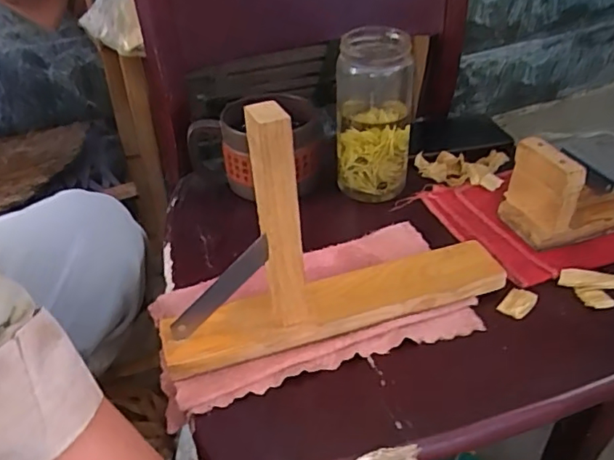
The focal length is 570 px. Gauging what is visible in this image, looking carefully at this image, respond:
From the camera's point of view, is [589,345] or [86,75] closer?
[589,345]

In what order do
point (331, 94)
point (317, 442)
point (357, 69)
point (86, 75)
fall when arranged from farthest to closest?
point (331, 94)
point (86, 75)
point (357, 69)
point (317, 442)

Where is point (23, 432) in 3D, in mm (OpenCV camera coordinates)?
(-134, 96, 268)

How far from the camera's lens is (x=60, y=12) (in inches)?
32.39

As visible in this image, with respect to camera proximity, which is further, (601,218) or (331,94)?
(331,94)

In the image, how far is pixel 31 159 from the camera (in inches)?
33.75

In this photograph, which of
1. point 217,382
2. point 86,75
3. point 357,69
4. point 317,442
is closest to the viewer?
point 317,442

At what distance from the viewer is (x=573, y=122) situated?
164.8cm

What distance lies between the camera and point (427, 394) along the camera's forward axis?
38.1 cm

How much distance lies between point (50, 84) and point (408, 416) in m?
0.937

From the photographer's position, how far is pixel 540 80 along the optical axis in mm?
1692

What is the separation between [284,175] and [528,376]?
221 mm

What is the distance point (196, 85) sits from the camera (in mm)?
1020

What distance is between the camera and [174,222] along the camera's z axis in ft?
1.850

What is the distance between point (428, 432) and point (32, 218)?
0.393 metres

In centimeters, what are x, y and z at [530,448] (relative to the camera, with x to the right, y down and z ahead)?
(27.0, 26.4, 68.7)

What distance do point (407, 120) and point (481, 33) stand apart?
1.062 metres

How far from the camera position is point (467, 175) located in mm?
584

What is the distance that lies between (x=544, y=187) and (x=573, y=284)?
3.26 inches

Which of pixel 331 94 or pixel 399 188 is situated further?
pixel 331 94

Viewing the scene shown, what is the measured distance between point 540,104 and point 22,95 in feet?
4.682

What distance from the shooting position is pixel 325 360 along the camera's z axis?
0.404 metres

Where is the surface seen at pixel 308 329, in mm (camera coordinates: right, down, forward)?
(1, 71, 407)
